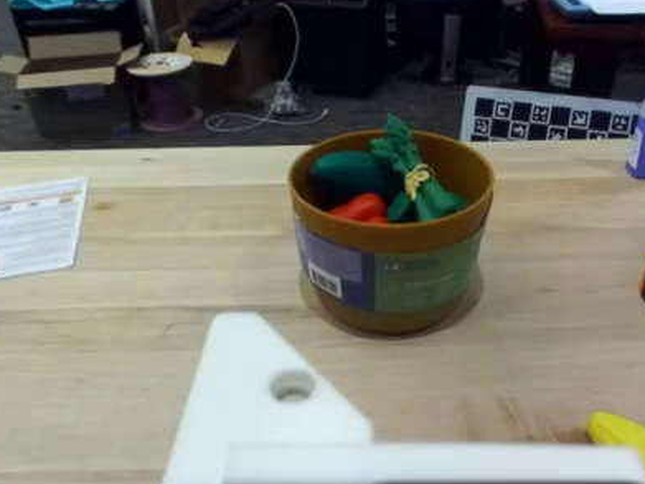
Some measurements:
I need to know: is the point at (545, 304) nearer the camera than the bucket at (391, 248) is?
Nope.
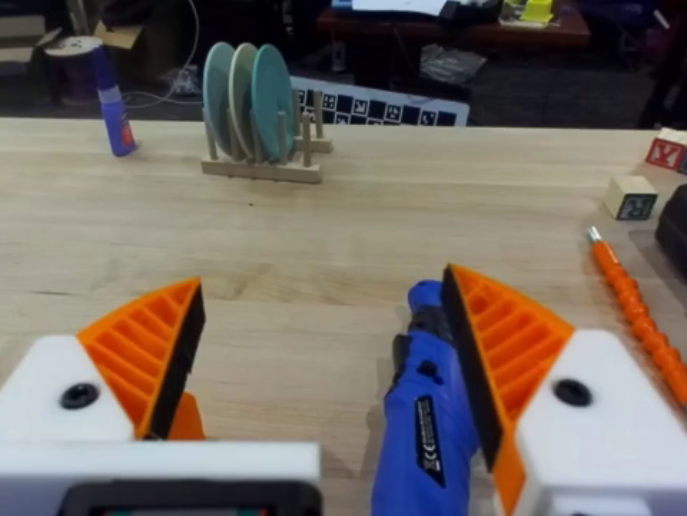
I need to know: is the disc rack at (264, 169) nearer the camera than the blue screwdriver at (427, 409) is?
Nope.
